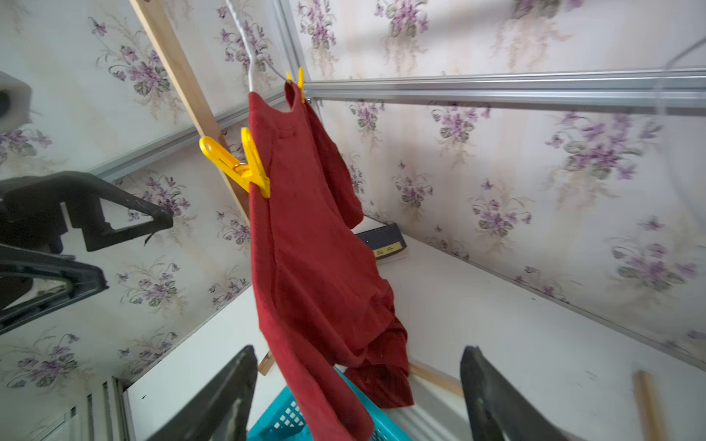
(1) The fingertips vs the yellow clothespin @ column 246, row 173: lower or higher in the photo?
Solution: In the photo, the fingertips appear lower than the yellow clothespin @ column 246, row 173.
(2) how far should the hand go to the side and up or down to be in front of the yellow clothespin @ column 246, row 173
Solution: Shift it 7.5 centimeters to the left and 3.9 centimeters up.
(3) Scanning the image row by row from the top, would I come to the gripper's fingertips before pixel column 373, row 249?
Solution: No.
